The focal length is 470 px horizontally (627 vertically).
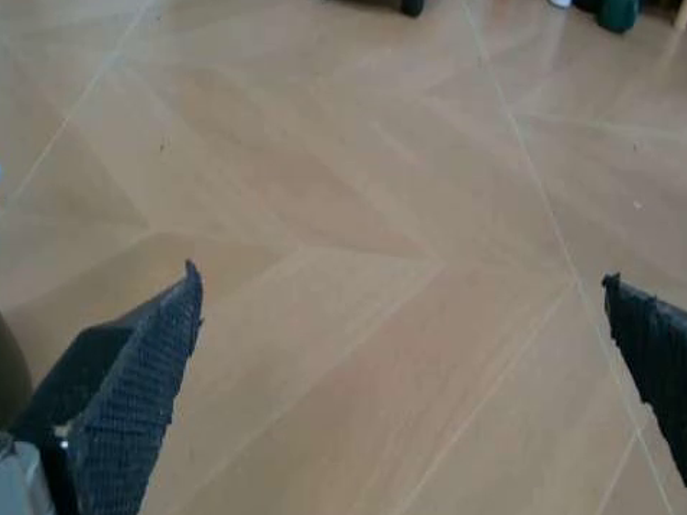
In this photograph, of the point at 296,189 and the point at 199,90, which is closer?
the point at 296,189

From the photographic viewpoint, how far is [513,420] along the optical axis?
51.2cm

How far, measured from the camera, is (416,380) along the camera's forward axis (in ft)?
1.74

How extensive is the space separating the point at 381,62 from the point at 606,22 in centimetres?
75.7

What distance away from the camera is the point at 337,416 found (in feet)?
1.61

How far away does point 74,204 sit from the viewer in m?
0.65

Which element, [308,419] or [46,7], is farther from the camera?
[46,7]

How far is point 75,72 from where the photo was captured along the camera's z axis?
34.03 inches

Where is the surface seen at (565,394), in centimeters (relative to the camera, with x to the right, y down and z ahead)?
(26.3, 12.2, 54.2)

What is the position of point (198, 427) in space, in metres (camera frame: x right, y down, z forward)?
(-0.146, 0.129, 0.468)

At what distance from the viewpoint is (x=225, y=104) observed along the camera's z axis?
0.85 m

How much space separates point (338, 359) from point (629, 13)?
1260 mm

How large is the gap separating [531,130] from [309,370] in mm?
639

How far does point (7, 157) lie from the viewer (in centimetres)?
69.1

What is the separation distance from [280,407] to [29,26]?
2.822 ft

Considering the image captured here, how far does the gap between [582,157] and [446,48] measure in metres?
0.39

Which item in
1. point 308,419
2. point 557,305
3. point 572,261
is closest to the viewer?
point 308,419

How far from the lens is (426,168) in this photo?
0.80 meters

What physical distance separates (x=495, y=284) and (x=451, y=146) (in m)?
0.28

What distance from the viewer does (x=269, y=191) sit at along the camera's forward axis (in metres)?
0.71

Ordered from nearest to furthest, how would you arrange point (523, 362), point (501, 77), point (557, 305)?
point (523, 362) → point (557, 305) → point (501, 77)

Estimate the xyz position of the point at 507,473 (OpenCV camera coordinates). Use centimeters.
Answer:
(17.0, 16.8, 47.2)

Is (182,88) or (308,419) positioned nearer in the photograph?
(308,419)
